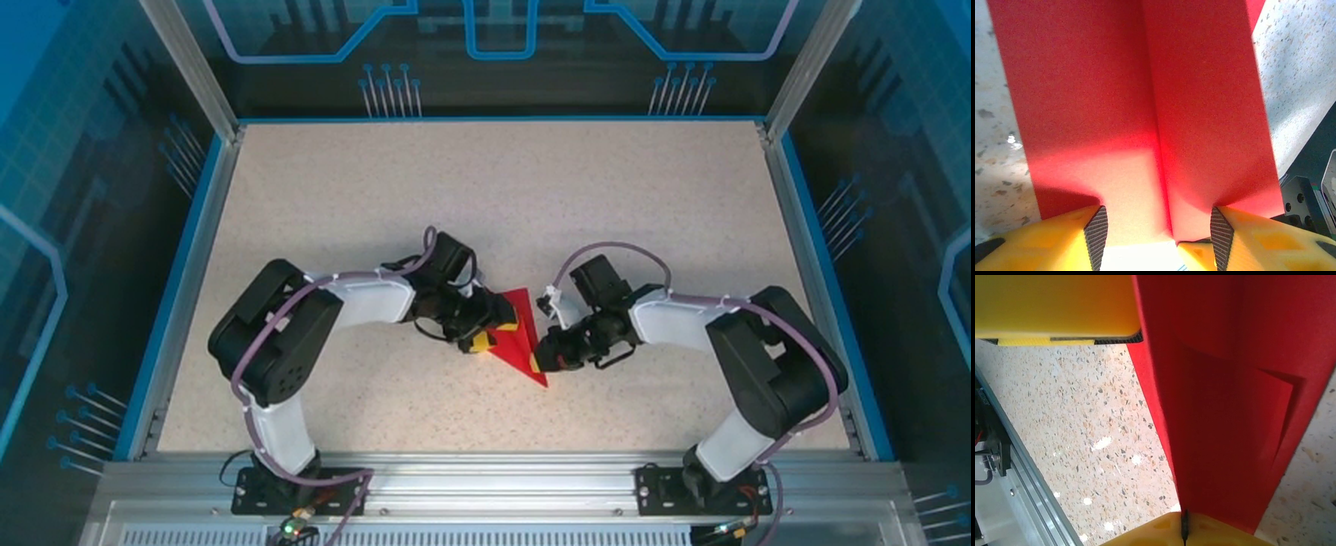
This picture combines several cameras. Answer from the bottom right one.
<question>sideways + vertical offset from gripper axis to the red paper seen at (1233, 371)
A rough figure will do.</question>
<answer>2 cm right, then 5 cm up.</answer>
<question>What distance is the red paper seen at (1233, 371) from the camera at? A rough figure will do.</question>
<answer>Approx. 8 cm.</answer>
